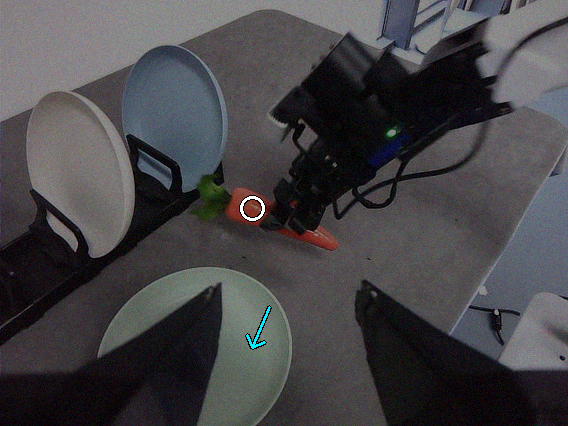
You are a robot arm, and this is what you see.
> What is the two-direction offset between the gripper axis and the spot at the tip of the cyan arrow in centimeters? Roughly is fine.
4 left, 22 down
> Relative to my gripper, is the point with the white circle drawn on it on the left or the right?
left
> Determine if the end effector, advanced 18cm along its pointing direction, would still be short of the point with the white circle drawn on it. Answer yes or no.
yes
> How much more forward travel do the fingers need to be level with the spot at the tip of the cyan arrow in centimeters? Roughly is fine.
25
